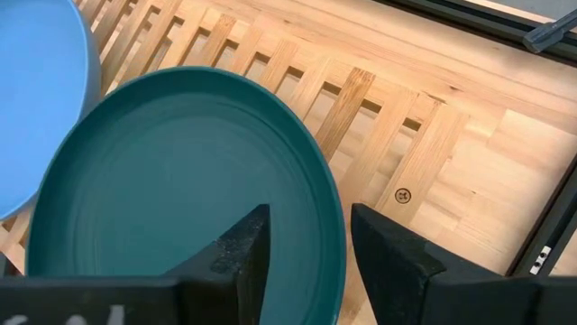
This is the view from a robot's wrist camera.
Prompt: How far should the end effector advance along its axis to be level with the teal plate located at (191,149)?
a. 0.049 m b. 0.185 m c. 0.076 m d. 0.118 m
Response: c.

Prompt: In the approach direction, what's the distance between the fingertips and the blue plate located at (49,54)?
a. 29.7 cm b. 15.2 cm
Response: b.

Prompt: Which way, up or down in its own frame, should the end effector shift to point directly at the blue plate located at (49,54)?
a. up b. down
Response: a.

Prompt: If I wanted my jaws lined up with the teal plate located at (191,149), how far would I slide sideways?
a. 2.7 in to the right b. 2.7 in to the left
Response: b.

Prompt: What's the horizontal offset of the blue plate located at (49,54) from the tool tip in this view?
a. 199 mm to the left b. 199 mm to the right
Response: a.

